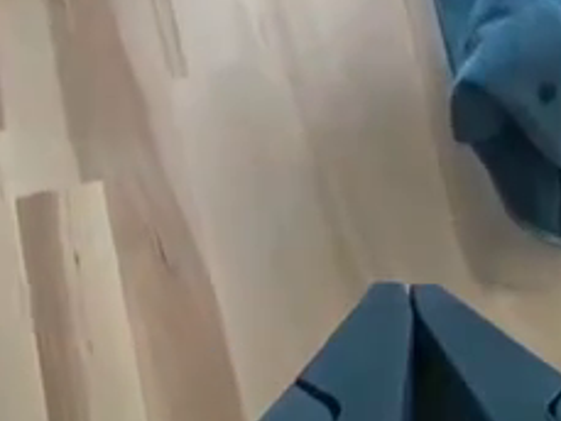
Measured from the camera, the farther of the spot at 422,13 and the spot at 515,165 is the spot at 422,13.
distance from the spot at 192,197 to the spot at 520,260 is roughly 172mm
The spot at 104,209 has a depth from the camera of 414mm.
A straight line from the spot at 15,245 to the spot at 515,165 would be 252mm long.
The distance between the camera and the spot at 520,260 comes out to 402mm.
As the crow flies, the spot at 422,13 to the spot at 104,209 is 210mm.
